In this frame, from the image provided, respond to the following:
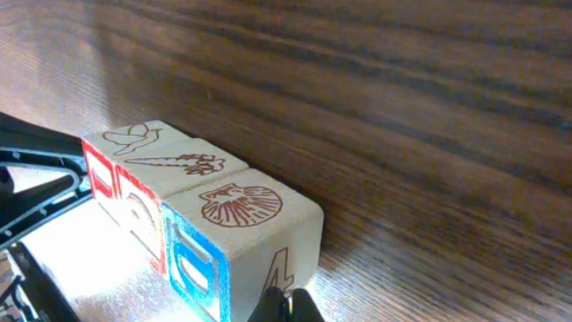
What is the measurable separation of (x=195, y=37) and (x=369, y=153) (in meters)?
0.071

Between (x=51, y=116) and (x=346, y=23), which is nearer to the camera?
(x=346, y=23)

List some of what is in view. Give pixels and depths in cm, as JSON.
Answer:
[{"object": "blue-printed block", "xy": [225, 242], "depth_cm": 8.5}]

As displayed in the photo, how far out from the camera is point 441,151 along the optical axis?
0.077 m

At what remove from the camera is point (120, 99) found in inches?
6.91

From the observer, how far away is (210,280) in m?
0.090

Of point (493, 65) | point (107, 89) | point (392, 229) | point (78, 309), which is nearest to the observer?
point (493, 65)

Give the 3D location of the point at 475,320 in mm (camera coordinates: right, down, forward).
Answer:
(41, 35, 82)

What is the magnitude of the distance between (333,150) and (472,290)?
4.4 cm

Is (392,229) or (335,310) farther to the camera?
(335,310)

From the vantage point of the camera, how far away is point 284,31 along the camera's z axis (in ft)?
0.318

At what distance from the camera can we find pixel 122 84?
0.170 metres

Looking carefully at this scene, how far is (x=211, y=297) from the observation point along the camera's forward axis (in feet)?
0.303

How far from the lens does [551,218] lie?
0.219 feet

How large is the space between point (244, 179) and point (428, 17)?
6.4 centimetres

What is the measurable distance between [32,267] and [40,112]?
32.7cm

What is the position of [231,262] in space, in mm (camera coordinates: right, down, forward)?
(-12, 22, 83)

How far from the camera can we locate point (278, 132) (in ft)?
0.356
